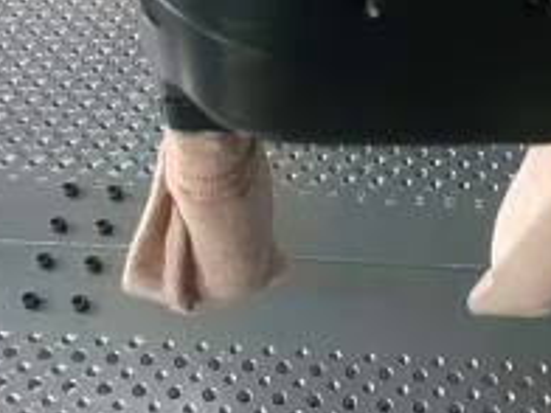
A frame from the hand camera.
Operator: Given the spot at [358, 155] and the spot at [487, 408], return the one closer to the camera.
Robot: the spot at [487, 408]
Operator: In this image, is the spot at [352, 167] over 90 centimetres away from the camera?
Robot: no
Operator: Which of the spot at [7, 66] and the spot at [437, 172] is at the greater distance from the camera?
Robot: the spot at [7, 66]
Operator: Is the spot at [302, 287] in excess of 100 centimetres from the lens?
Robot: no
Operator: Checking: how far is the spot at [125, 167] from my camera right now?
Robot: 60 centimetres
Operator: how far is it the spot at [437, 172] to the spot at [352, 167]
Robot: 6 centimetres
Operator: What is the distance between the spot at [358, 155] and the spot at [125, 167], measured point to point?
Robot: 16 centimetres
